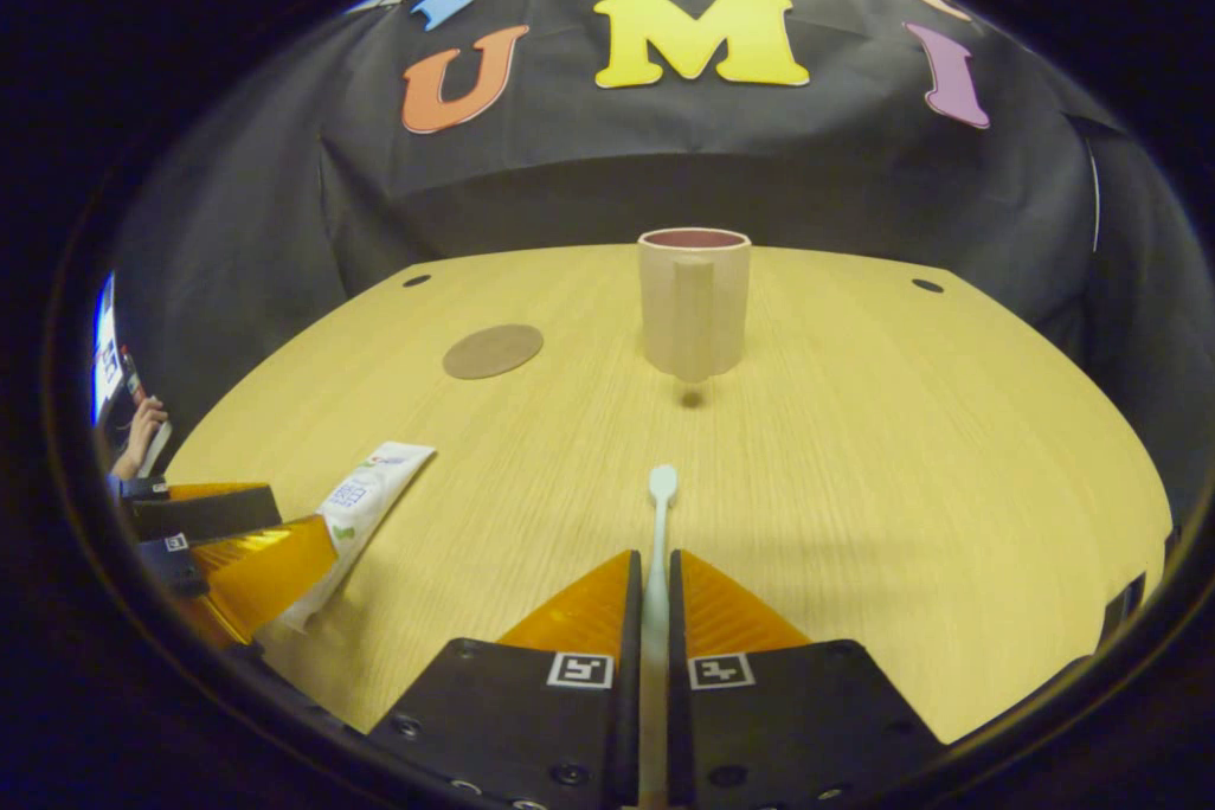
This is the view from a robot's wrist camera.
**Question:** What is the depth value of the brown round coaster? Answer in centimetres. Digits only.
**Answer:** 31.2

**Question:** Let me know whether the tan cup exceeds 4 centimetres in width.
**Answer:** Yes

**Question:** From the camera, how far is the tan cup? Answer in centimetres. Digits only.
**Answer:** 19.3

**Question:** Tell me the distance from the viewpoint to the toothpaste. Answer in centimetres. Digits only.
**Answer:** 15.8

**Question:** In this picture, how far from the camera is the pale toothbrush? Answer in centimetres. Digits only.
**Answer:** 17.9

